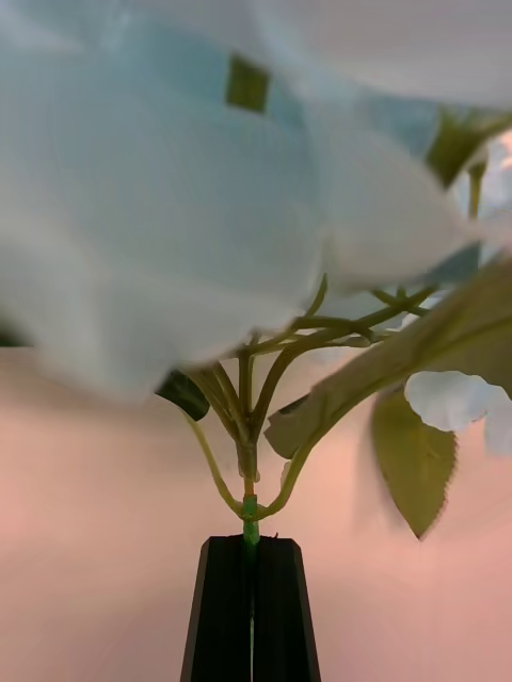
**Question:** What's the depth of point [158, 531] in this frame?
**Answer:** That's 5.9 inches.

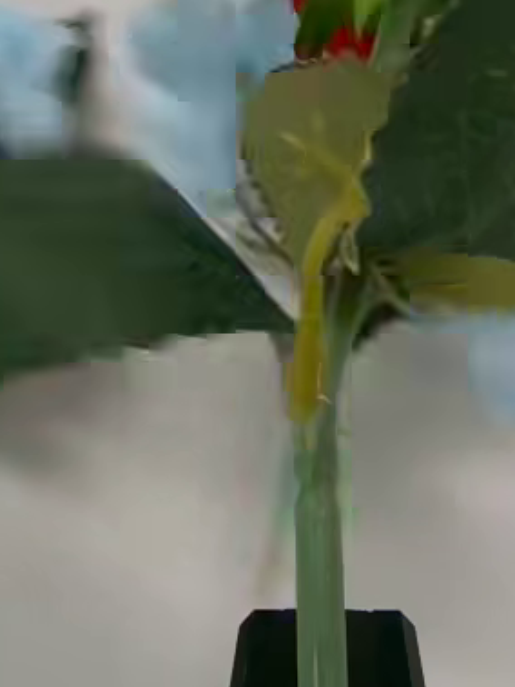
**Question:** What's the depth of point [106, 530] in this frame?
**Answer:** That's 10.3 inches.

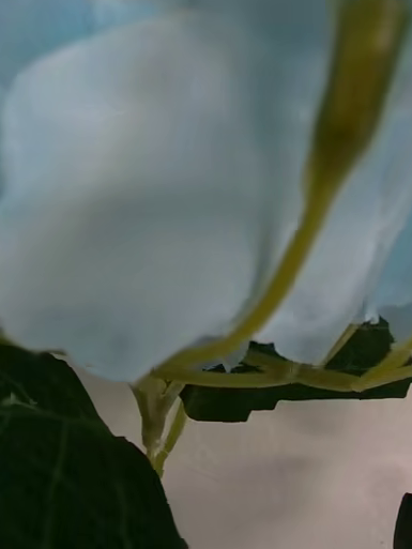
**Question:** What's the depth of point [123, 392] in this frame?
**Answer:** That's 4.2 inches.

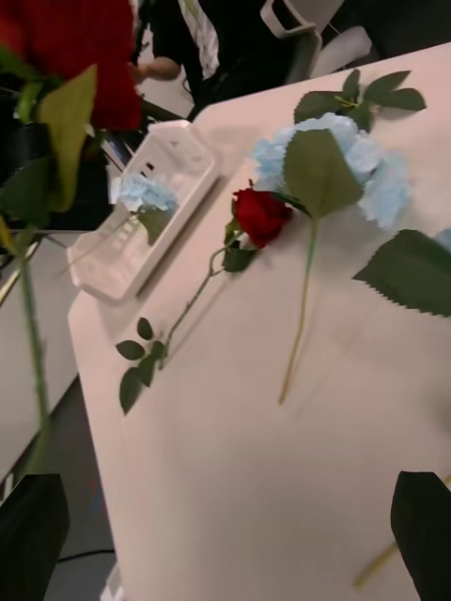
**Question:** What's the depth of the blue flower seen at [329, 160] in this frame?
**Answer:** That's 13.3 inches.

